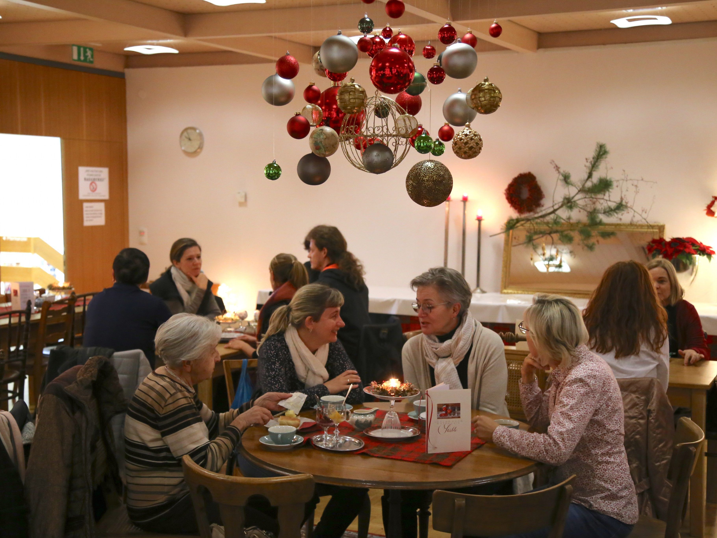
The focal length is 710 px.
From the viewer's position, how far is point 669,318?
14.3 ft

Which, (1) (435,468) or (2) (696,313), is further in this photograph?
(2) (696,313)

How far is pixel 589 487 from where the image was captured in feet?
8.00

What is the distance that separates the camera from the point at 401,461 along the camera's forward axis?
239 cm

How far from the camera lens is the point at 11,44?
6.79 m

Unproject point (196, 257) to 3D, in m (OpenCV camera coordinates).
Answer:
(-1.13, -0.08, 4.93)

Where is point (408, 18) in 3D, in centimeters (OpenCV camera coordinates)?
(40, -198, 560)

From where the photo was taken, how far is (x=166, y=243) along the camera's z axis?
28.1ft

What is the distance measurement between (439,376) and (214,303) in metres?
2.36

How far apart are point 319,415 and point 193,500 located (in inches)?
24.1

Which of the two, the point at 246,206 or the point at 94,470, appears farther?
the point at 246,206

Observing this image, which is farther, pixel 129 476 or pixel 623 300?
pixel 623 300

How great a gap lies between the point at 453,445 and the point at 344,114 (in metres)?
1.43

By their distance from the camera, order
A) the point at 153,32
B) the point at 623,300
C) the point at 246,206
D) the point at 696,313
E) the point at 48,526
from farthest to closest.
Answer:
the point at 246,206
the point at 153,32
the point at 696,313
the point at 623,300
the point at 48,526

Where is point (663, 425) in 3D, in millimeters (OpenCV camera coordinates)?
(1272, 654, 2951)

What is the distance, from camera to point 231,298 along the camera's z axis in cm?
795

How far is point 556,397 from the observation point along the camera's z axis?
8.50ft

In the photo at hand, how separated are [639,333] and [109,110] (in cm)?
703

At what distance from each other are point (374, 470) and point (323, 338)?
0.93 metres

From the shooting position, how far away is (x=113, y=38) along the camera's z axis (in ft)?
21.1

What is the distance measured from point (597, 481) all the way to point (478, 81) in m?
5.32

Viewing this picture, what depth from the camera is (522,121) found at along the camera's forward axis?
688 centimetres

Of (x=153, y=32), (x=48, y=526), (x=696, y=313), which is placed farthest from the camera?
(x=153, y=32)
